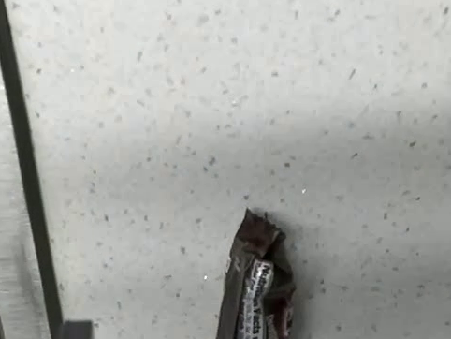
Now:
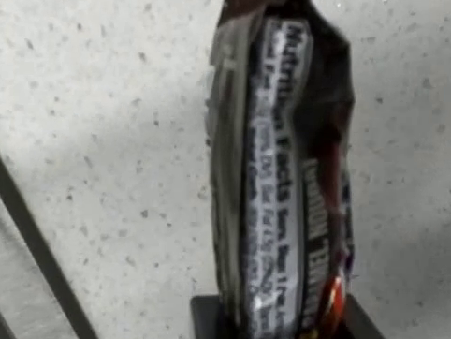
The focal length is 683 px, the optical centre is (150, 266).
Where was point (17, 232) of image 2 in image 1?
[48, 338]
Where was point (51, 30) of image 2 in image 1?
[124, 213]
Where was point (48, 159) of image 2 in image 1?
[89, 294]
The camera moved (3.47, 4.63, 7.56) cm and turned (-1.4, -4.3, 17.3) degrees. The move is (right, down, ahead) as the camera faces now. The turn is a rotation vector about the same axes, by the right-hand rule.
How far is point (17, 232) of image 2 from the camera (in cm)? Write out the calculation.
Same point in image 1: (48, 338)
Lens distortion: small
Corrected for the turn = (48, 338) rotated by (1.4, 4.3, -17.3) degrees = (123, 340)
Shift in y = 340 − 232 = 108 px
Pixels from centre = 340 − 266 = 74 px
Depth = (focal length × move down − pixels from centre × move ahead) / shift = (683 × 4.63 − 74 × 7.56) / 108 = (3162.29 − 559.44) / 108 = 2602.85 / 108 = 24.1 cm
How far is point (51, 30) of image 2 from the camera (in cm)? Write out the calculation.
Same point in image 1: (124, 213)
Lens distortion: small
Corrected for the turn = (124, 213) rotated by (1.4, 4.3, -17.3) degrees = (157, 199)
Shift in y = 199 − 30 = 169 px
Pixels from centre = 199 − 266 = -67 px
Depth = (focal length × move down − pixels from centre × move ahead) / shift = (683 × 4.63 − (-67) × 7.56) / 169 = (3162.29 − (-506.52)) / 169 = 3668.81 / 169 = 21.7 cm
